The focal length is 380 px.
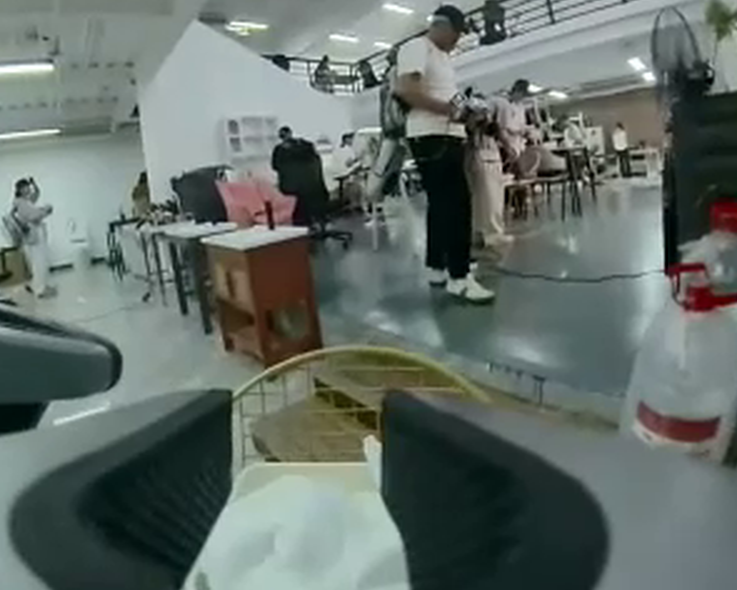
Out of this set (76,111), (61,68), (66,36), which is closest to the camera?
(66,36)

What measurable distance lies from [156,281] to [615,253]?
14.289 ft

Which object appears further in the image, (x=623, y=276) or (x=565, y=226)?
(x=565, y=226)

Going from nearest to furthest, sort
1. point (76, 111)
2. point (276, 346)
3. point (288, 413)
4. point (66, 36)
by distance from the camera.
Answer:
point (288, 413) < point (276, 346) < point (66, 36) < point (76, 111)

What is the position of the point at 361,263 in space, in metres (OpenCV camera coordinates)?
(-0.061, -0.263, 3.237)

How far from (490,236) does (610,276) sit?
3.400ft

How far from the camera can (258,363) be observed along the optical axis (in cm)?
221.9

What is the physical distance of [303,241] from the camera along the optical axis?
200.6 centimetres

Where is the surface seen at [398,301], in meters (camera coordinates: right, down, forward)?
(0.179, 0.039, 2.279)

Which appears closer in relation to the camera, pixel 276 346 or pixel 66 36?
pixel 276 346

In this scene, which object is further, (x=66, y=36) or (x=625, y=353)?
(x=66, y=36)

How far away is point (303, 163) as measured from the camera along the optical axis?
3.86 meters

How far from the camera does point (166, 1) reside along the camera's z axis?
7.483 ft

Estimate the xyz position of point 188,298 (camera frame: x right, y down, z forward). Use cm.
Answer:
(-169.0, 8.6, 334.4)

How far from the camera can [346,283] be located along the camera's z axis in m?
2.77

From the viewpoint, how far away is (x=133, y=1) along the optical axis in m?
2.09

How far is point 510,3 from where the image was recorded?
16.730 ft

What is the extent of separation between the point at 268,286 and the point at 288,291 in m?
0.13

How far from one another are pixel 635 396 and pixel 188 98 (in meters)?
5.16

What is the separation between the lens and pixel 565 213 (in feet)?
12.61

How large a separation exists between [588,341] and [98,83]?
224.92 inches

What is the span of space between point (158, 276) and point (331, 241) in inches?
76.22

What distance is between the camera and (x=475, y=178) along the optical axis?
9.061 ft
